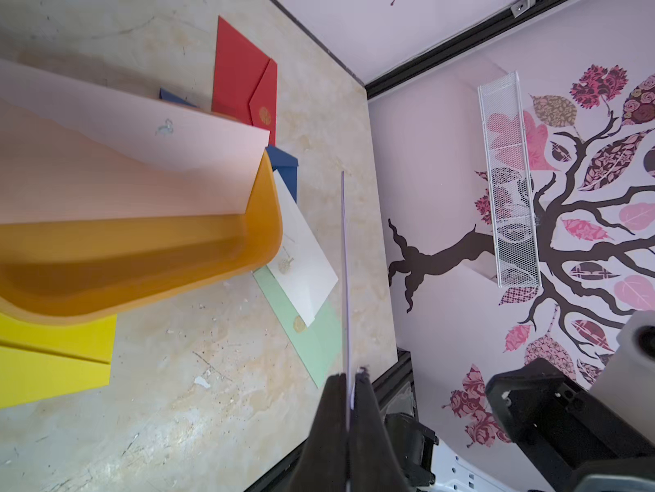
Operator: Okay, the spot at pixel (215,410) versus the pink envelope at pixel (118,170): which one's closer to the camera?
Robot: The pink envelope at pixel (118,170).
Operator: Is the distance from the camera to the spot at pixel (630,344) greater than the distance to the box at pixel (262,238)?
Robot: No.
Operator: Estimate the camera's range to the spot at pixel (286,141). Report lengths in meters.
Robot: 0.482m.
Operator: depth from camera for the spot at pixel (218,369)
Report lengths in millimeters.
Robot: 343mm.
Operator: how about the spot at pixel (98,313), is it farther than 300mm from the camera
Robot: No.
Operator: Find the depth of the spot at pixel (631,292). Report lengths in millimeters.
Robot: 501mm.
